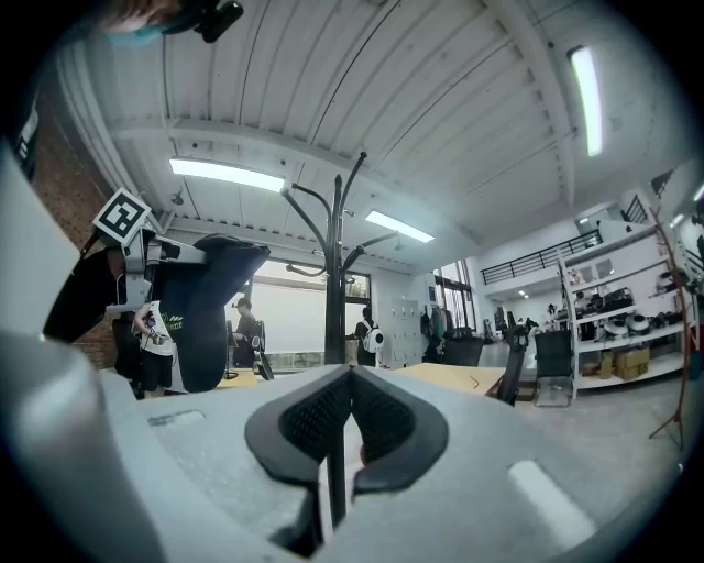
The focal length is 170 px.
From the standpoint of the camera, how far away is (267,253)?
30.5 cm

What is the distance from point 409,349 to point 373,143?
3.612 m

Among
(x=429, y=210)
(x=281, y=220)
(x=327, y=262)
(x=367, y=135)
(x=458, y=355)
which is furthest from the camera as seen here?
(x=281, y=220)

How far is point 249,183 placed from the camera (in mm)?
1321

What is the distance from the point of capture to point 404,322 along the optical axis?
11.285ft

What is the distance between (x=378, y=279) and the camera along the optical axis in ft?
13.268

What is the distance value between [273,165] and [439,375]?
8.972 ft

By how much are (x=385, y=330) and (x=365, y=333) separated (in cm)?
60.8

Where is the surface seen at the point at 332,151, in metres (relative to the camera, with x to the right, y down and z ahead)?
(-0.197, -1.351, 1.405)

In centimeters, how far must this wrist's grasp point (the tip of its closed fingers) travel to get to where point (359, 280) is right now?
392.4

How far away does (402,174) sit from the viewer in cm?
167.2

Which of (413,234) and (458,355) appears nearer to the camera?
(458,355)

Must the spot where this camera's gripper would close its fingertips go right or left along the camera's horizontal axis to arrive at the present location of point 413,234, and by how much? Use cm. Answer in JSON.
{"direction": "right", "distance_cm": 89.6}

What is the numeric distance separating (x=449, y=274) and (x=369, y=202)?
3955 mm

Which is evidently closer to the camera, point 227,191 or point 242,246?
point 242,246

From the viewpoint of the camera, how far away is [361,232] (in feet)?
9.602

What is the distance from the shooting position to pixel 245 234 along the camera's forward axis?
257.9 cm

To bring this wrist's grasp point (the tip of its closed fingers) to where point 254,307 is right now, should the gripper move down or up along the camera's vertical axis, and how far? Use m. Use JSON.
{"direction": "down", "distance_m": 0.362}

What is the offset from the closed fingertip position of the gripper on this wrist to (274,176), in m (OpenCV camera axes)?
(-0.721, -1.070, 1.204)

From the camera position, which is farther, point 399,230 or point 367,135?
point 399,230

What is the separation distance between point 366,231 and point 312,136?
1.819 meters

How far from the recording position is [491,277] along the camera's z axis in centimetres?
451.8

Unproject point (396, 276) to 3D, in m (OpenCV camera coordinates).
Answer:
(1.186, -0.224, 4.353)

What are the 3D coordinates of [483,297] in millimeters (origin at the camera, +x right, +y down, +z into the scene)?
(4348, 415, 4666)

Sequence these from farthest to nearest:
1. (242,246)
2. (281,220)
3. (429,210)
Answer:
(281,220) > (429,210) > (242,246)

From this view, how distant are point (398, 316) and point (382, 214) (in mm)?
2219

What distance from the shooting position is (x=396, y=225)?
2103mm
